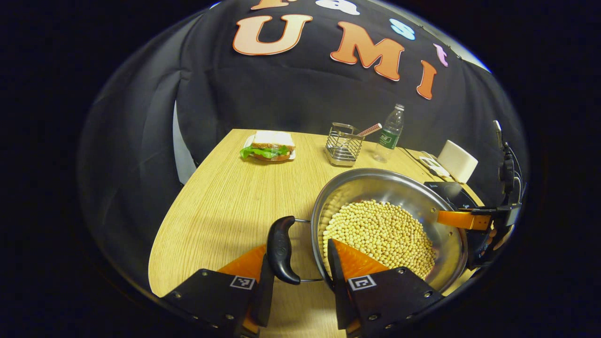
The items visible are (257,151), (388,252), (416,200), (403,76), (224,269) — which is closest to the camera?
(224,269)

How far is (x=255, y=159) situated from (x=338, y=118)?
0.481 m

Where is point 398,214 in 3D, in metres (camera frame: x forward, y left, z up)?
(0.230, -0.187, -0.092)

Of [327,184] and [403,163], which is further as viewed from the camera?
[403,163]

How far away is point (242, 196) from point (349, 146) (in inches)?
11.99

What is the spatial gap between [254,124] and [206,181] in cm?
47.5

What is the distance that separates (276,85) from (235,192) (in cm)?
53.1

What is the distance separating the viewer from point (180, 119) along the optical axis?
0.447m

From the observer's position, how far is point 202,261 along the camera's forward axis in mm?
130

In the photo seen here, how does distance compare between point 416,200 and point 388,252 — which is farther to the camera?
point 416,200

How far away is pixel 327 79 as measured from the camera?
52.3cm

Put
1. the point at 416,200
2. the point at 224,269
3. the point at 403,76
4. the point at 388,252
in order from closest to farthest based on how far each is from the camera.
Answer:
the point at 224,269
the point at 388,252
the point at 416,200
the point at 403,76

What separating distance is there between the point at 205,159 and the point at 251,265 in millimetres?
333

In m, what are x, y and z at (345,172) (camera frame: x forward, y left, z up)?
(0.213, -0.067, -0.003)

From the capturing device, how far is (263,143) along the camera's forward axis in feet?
1.110

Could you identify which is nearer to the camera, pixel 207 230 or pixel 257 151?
pixel 207 230

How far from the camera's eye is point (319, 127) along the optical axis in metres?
0.683

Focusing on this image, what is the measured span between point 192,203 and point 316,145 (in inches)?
16.25

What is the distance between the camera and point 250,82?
50.6 centimetres

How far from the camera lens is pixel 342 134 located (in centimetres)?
34.9

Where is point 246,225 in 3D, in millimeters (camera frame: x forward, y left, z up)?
(201, 80, -92)

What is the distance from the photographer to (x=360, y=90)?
0.554 metres

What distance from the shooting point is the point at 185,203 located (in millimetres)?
204
